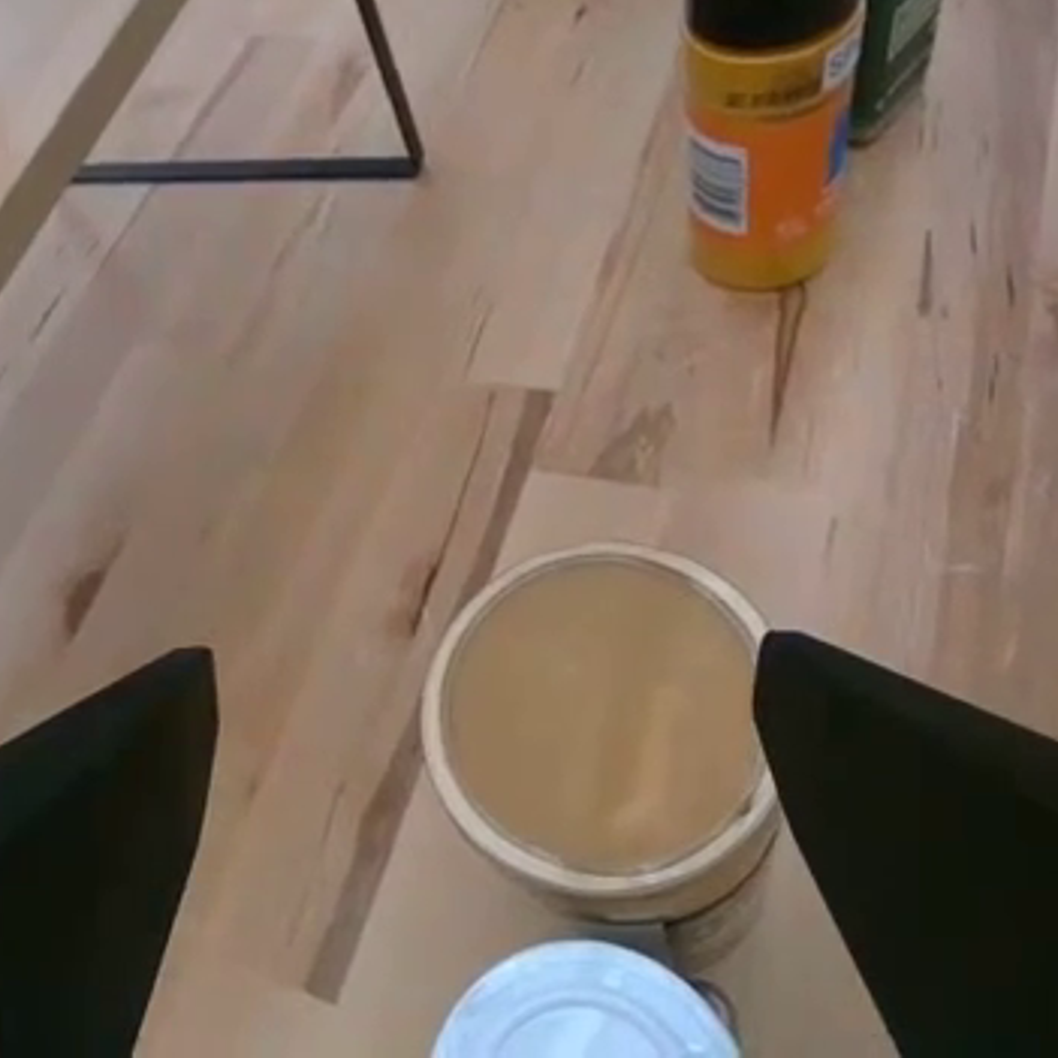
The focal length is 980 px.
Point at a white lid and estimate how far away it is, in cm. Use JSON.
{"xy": [580, 999], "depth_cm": 13.5}
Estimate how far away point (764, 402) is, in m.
0.303
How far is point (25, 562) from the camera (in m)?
0.351
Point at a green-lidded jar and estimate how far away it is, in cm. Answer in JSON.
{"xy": [914, 22], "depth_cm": 31.6}
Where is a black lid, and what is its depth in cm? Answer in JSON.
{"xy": [767, 19], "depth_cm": 24.9}
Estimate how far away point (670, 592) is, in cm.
16.0
